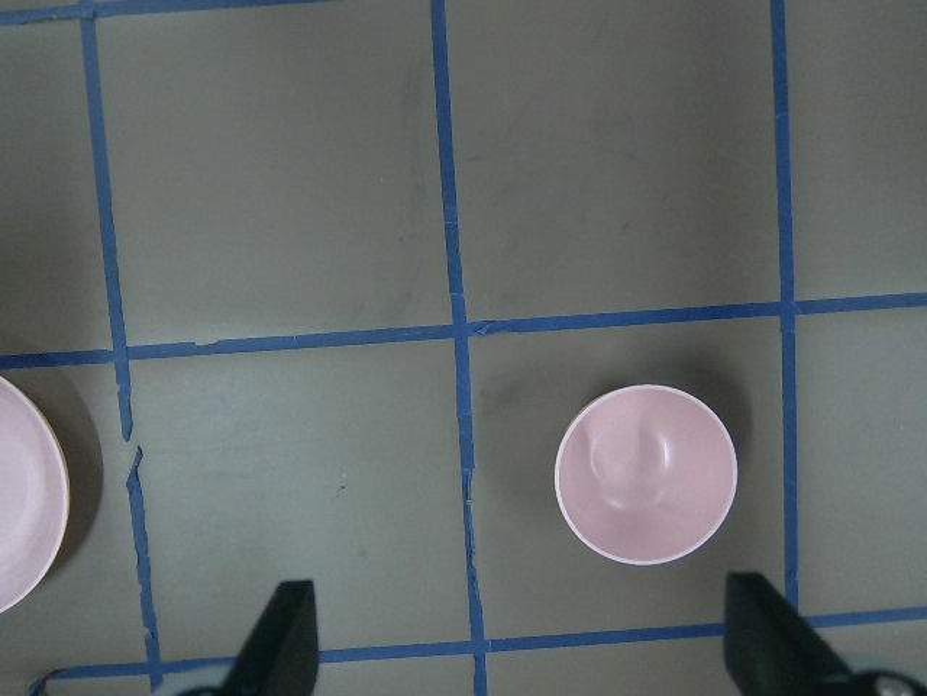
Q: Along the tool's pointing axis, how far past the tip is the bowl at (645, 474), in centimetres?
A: It's 31.6 centimetres.
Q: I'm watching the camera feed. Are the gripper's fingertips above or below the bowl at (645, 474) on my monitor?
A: In the picture, the gripper's fingertips are below the bowl at (645, 474).
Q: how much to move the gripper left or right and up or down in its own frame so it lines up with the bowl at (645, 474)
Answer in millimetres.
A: The gripper should go 113 millimetres right and 64 millimetres down.
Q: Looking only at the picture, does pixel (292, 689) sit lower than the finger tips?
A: Yes.
